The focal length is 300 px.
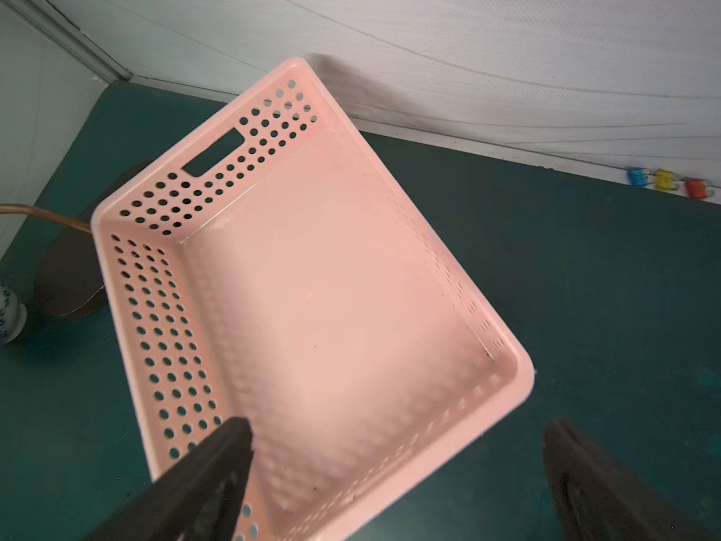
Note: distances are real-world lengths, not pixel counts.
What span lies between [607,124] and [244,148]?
354 millimetres

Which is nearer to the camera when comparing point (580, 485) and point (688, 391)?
point (580, 485)

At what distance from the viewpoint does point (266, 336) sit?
325mm

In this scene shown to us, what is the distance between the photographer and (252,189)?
1.277 feet

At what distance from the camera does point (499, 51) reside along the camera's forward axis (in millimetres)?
228

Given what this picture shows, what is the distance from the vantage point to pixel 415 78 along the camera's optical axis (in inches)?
11.28

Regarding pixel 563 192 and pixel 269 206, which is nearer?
pixel 563 192

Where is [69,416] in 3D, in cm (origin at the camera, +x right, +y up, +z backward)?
(-32.8, -15.4, -38.1)

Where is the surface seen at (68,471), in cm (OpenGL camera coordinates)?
(-30.9, -20.0, -35.9)

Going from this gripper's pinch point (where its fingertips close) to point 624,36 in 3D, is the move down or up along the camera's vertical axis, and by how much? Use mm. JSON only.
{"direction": "up", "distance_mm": 193}

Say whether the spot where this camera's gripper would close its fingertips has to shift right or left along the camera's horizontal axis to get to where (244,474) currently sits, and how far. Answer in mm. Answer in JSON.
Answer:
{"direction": "left", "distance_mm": 45}

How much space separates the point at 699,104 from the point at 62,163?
2.607 ft

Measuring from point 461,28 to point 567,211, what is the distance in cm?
17.6

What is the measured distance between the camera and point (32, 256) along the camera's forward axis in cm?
48.0

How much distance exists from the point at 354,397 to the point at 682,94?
1.096 feet

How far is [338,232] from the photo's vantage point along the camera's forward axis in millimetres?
334

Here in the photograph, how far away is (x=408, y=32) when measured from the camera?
0.826ft

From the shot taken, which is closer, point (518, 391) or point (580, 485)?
point (580, 485)

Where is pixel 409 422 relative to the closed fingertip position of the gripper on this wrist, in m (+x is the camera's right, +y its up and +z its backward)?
(0.033, -0.072, -0.162)

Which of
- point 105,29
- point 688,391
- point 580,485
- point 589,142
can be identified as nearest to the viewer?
point 580,485

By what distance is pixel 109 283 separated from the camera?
28.7 centimetres

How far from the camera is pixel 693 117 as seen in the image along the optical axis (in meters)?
0.201

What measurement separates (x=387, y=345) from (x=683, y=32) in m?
0.289

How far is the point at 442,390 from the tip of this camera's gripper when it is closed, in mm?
178

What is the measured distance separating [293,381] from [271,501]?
0.306 feet

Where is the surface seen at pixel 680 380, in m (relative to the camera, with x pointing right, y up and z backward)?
(0.244, -0.078, -0.210)

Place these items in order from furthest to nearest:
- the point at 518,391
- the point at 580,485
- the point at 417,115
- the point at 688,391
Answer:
the point at 417,115 → the point at 688,391 → the point at 518,391 → the point at 580,485
